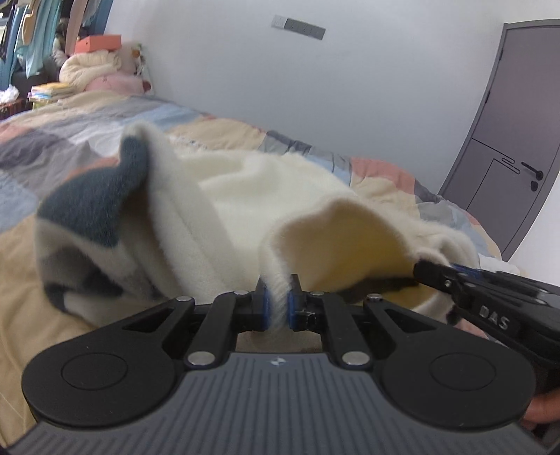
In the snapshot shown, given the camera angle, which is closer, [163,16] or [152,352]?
[152,352]

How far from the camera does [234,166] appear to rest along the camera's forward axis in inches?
19.49

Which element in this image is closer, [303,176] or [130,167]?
[130,167]

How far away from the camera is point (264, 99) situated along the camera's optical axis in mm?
1633

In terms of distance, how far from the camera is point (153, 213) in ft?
0.493

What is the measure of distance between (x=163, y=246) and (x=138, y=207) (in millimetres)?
31

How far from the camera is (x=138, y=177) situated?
0.147 meters

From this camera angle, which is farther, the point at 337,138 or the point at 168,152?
the point at 337,138

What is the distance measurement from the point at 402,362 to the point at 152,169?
170 mm

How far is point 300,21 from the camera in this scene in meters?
1.336

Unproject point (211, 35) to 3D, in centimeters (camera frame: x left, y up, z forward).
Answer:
(46.9, 127.1, 143.3)

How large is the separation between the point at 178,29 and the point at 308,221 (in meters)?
2.004

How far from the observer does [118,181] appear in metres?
0.136

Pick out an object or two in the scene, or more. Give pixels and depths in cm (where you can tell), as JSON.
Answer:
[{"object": "grey door", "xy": [507, 133]}, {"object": "cream fleece garment", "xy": [245, 196], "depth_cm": 39.3}]

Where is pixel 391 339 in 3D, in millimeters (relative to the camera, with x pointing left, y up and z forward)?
(-33, -36, 67)

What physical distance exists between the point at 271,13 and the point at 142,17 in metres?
1.038

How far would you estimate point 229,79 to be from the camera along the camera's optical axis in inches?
62.41

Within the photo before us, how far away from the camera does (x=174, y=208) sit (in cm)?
15.5
